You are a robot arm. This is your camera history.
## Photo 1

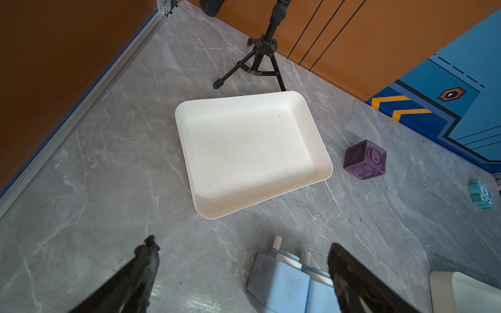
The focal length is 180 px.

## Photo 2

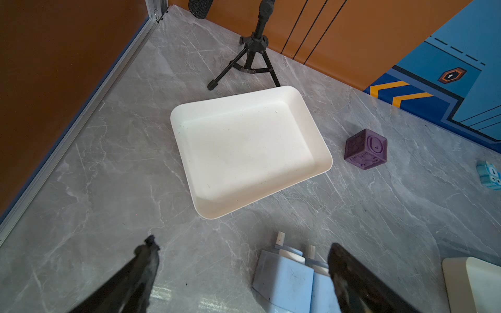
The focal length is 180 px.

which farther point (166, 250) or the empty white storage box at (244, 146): the empty white storage box at (244, 146)
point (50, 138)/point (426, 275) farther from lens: point (426, 275)
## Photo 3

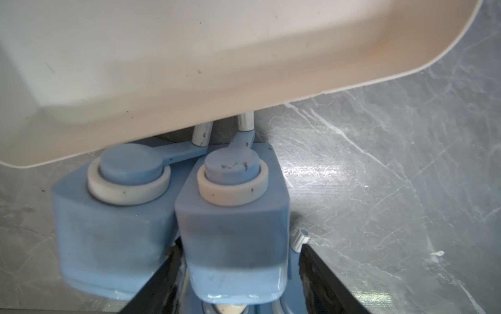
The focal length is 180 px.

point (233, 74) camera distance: 12.2 centimeters
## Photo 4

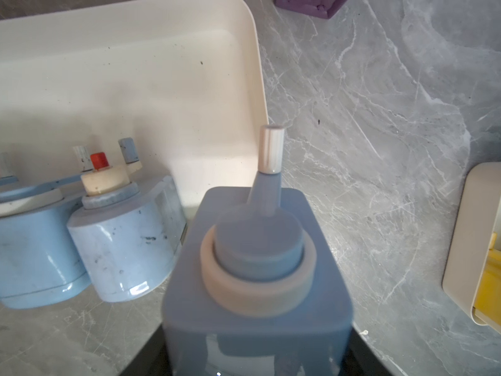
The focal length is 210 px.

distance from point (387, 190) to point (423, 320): 19.8 centimeters
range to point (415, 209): 24.9 centimeters
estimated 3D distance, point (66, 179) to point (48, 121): 6.6 centimeters
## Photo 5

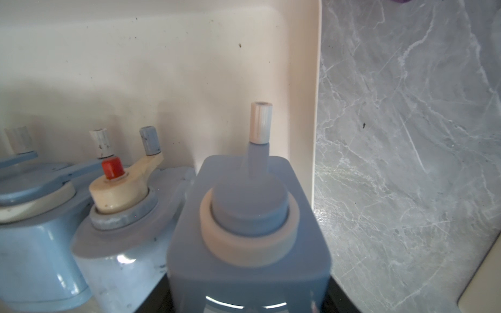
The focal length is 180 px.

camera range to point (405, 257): 21.5 centimeters
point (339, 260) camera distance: 21.3 centimeters
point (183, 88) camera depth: 14.6 centimeters
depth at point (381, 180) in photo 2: 41.2 centimeters
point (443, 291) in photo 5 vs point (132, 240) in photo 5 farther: point (443, 291) in photo 5
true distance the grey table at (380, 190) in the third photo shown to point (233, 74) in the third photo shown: 15.9 centimeters
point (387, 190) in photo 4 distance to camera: 24.0 centimeters
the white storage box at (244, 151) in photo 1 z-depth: 34.6 centimeters
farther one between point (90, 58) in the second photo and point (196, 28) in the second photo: point (196, 28) in the second photo
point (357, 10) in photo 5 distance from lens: 13.5 centimeters
